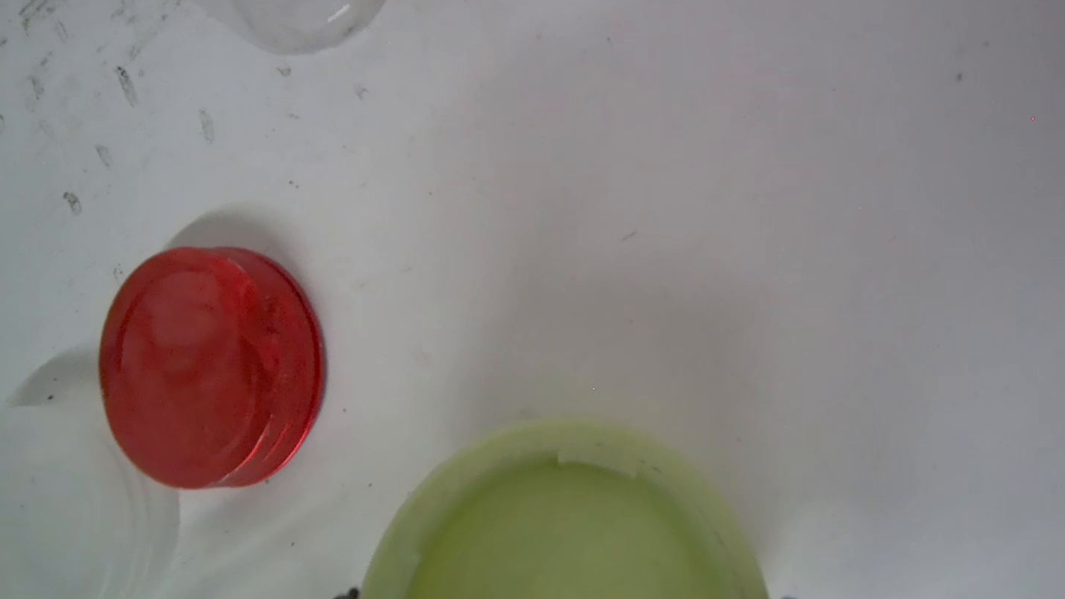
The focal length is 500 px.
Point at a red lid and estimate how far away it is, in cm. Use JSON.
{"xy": [211, 341], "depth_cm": 13.3}
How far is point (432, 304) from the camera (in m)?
0.14
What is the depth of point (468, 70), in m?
0.14
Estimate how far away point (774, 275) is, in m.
0.12
